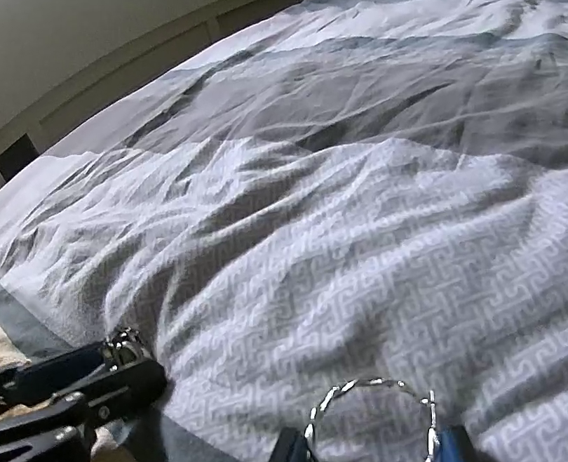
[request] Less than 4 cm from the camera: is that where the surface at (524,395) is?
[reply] nope
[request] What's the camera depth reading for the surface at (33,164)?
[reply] It's 61.3 cm away.
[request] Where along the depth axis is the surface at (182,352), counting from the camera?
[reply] About 16.7 cm.
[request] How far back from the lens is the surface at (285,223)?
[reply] About 20.7 cm from the camera.
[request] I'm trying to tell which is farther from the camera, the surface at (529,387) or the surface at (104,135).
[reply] The farther one is the surface at (104,135).
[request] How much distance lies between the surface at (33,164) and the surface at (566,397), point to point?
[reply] They're about 73.2 cm apart.
